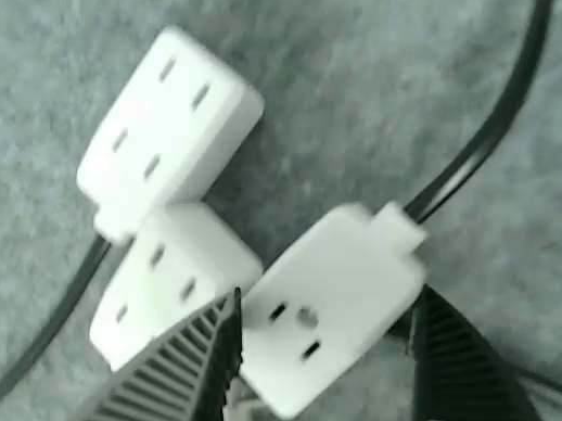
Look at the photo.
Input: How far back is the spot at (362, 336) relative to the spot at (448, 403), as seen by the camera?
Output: 0.028 m
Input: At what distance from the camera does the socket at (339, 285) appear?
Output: 0.113 m
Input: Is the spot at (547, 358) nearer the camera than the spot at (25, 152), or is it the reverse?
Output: the spot at (547, 358)
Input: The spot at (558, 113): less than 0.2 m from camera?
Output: yep
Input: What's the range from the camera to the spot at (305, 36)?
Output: 0.136 m
